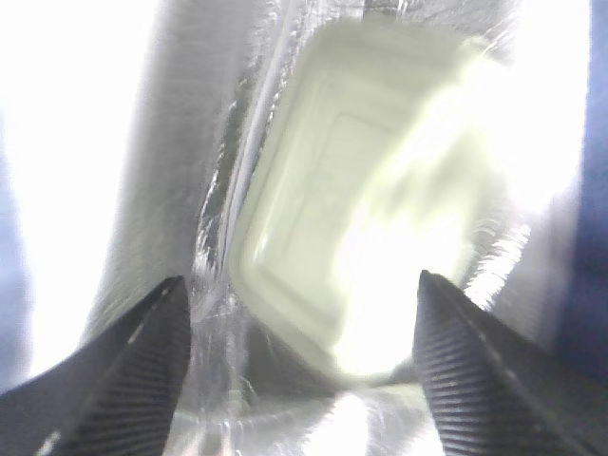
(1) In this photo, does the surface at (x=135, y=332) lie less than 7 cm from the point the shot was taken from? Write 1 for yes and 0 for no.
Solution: 0
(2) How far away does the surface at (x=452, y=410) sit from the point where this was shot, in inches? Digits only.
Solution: 3.8
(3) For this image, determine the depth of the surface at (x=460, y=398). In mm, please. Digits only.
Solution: 92
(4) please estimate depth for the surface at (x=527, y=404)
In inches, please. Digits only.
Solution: 2.6
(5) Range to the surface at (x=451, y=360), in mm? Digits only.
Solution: 96
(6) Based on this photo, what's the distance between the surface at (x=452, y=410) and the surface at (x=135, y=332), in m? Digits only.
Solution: 0.066
